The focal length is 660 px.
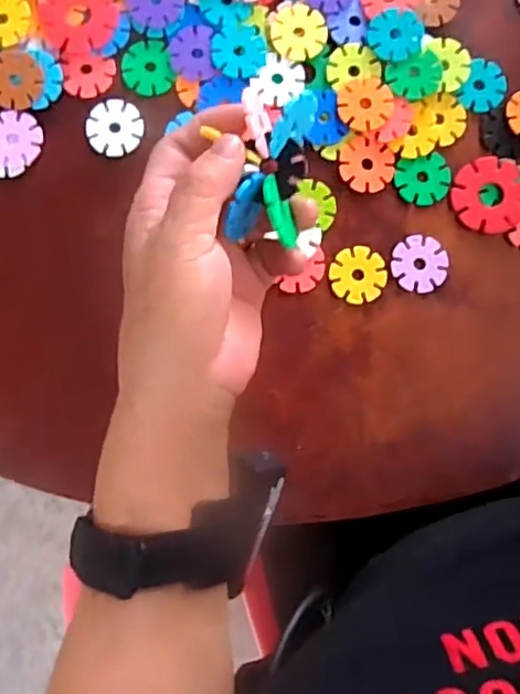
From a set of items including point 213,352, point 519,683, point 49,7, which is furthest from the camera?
point 49,7

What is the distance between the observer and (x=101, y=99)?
0.373 m

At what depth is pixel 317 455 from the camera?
1.207 feet

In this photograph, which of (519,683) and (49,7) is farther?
(49,7)

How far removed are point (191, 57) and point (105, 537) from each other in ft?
0.860

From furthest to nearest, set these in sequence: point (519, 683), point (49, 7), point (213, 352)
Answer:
1. point (49, 7)
2. point (213, 352)
3. point (519, 683)

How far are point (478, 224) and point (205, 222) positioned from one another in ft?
0.596

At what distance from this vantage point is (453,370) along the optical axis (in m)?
0.370

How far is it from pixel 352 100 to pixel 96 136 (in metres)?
0.147

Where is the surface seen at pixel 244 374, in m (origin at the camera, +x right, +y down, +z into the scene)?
(-0.006, 0.011, 0.283)

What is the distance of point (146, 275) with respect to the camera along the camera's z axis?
10.25 inches

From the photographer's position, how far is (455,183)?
37.2 centimetres

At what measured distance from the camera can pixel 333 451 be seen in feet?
1.210

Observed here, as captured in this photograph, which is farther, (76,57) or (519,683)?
(76,57)

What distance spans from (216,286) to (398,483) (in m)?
0.170

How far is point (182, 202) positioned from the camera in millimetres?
261

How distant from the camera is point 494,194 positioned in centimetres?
36.9

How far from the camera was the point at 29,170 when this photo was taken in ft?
1.220

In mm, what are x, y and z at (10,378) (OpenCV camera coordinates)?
(-136, 17, 367)

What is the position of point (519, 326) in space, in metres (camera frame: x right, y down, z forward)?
(0.147, -0.012, 0.371)

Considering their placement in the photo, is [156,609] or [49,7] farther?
[49,7]

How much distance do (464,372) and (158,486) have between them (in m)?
0.189

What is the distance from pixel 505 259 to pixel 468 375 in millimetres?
70
